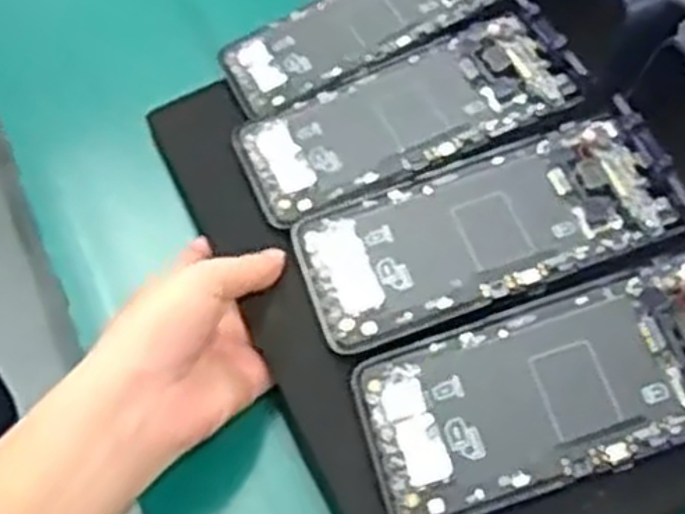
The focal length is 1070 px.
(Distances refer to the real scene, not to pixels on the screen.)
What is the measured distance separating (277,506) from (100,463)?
0.091 meters

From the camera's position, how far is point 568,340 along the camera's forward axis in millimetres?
425

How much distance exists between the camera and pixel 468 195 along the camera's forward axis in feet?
1.590

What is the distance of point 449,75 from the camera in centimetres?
53.6

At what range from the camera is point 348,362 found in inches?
17.54

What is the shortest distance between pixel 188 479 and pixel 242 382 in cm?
4.7

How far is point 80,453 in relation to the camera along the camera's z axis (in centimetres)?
41.9

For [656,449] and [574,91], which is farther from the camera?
[574,91]

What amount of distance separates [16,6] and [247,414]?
0.418 metres

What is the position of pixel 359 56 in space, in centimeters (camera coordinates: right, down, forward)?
(1.0, -10.5, 56.7)

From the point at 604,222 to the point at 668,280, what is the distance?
4.2cm

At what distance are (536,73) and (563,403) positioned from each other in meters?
0.183

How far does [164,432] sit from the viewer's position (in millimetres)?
434

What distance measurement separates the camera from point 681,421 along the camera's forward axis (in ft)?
1.283

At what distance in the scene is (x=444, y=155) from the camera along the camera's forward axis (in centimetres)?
50.2

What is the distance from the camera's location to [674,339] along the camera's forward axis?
409 mm

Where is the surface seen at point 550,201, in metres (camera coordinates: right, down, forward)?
(0.092, -0.025, 0.469)

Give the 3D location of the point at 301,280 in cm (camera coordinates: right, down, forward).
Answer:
(-1.8, 1.1, 48.2)

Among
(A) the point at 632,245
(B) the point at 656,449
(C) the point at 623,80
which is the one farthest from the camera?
(C) the point at 623,80

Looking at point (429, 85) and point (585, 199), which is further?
point (429, 85)

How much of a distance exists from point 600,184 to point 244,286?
16.3cm

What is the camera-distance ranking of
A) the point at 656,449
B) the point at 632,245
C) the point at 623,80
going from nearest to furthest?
the point at 656,449 → the point at 632,245 → the point at 623,80

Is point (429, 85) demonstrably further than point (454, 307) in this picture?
Yes
